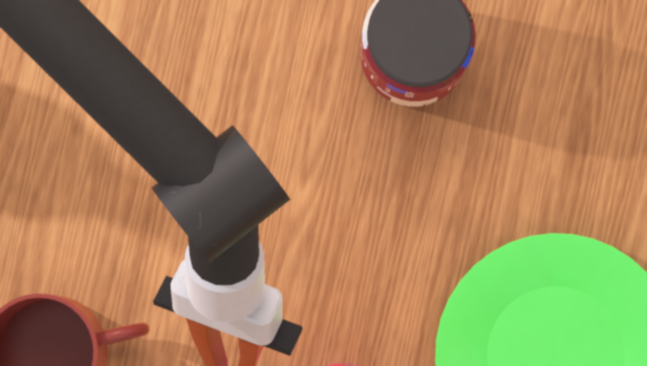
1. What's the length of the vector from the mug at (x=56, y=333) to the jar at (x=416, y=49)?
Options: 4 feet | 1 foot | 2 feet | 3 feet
1 foot
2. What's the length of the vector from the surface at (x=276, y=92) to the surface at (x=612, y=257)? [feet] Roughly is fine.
1 foot
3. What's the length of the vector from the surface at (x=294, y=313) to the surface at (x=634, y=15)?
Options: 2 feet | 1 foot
1 foot
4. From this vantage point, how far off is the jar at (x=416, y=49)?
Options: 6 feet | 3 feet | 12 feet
6 feet
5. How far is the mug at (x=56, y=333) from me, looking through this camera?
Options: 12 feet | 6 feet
6 feet
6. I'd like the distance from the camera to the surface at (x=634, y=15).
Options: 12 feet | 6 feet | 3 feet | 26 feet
6 feet
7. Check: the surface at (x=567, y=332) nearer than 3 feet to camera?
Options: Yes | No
No
